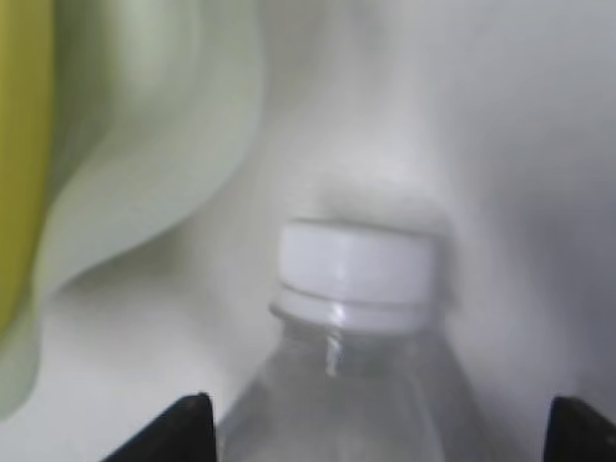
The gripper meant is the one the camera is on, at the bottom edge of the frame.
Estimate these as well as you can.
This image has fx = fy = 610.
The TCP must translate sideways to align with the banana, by 0.074 m left.
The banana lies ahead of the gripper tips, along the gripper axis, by 0.033 m.
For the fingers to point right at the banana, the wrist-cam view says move up.
